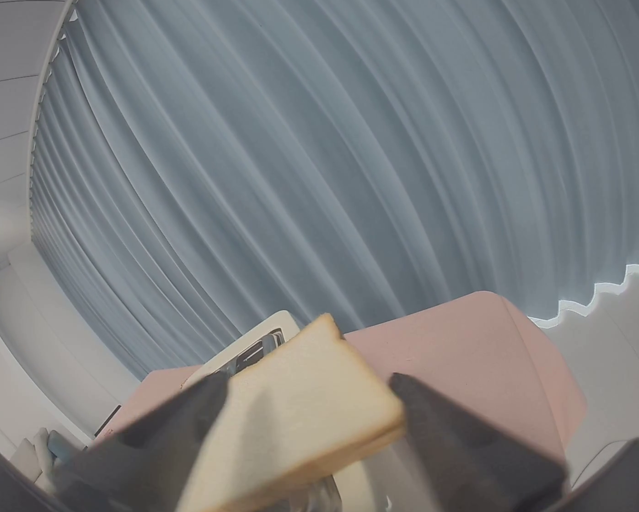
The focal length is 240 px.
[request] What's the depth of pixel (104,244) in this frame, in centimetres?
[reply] It's 133.6 centimetres away.
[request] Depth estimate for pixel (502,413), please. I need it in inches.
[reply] That's 6.0 inches.
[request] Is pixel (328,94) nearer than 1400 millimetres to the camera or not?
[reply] yes
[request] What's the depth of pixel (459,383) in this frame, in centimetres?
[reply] Roughly 20.2 centimetres.
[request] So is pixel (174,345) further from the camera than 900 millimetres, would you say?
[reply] yes
